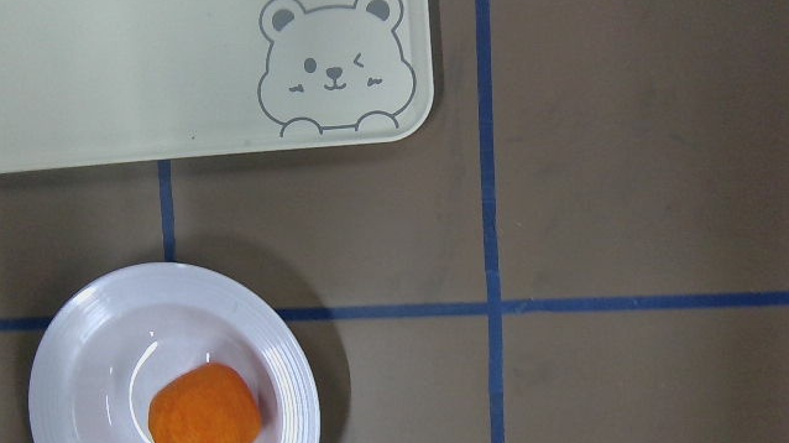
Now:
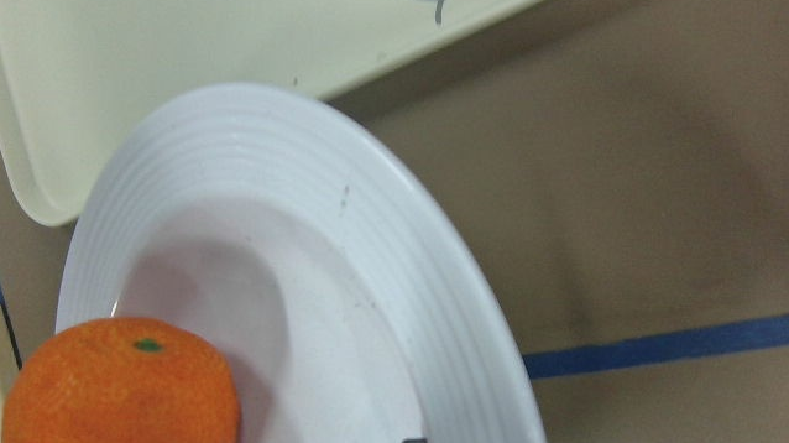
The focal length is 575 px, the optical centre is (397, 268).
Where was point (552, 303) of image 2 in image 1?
[309, 285]
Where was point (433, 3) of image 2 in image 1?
[280, 126]
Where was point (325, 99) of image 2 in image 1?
[209, 153]
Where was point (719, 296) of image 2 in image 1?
[380, 293]
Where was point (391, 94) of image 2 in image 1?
[248, 162]
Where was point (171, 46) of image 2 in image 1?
[110, 88]
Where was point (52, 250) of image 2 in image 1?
out of view
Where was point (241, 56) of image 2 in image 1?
[160, 112]
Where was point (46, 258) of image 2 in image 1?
out of view
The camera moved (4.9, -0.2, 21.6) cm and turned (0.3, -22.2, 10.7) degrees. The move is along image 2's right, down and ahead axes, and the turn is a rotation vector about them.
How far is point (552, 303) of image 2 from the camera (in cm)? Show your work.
In image 1: (309, 285)
Lens distortion: small
With the camera's turn undone = (309, 285) rotated by (-0.3, 22.2, -10.7) degrees = (539, 283)
Disparity in y = 283 - 303 = -20 px
Pixels from centre = 283 - 268 = 15 px
Depth = (focal length * move down - pixels from centre * move ahead) / disparity = (575 * (-0.2) - 15 * 21.6) / (-20) = (-115 - 324) / (-20) = -439 / (-20) = 21.9 cm
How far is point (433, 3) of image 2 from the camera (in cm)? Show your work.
In image 1: (280, 126)
Lens distortion: small
With the camera's turn undone = (280, 126) rotated by (-0.3, 22.2, -10.7) degrees = (480, 134)
Disparity in y = 134 - 3 = 131 px
Pixels from centre = 134 - 268 = -134 px
Depth = (focal length * move down - pixels from centre * move ahead) / disparity = (575 * (-0.2) - (-134) * 21.6) / 131 = (-115 - (-2894.4)) / 131 = 2779.4 / 131 = 21.2 cm
